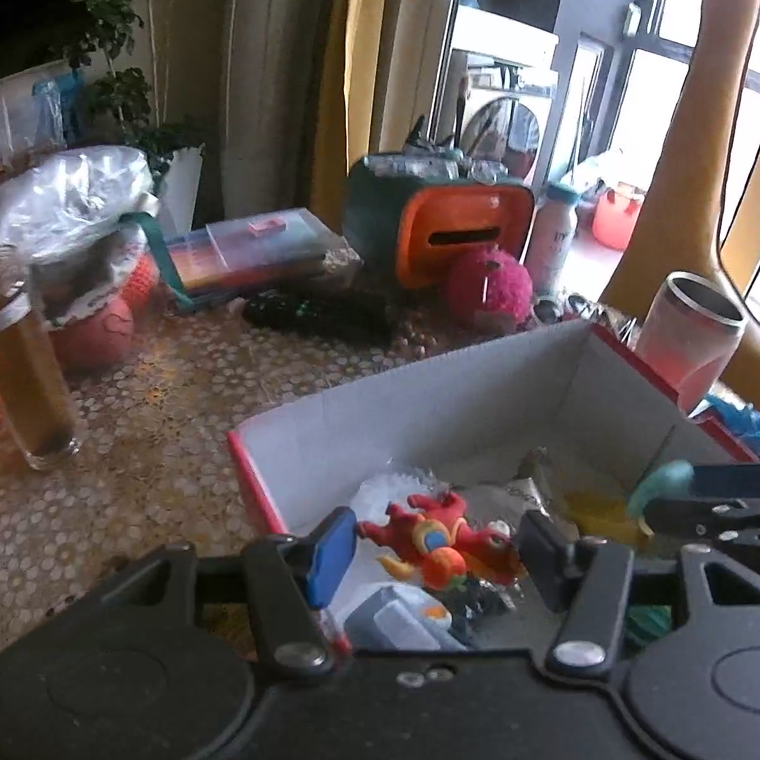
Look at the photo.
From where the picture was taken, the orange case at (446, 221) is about 50.1 centimeters away.
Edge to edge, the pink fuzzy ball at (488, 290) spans 9.6 centimeters.
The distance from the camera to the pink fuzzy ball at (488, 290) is 49.0 centimeters.
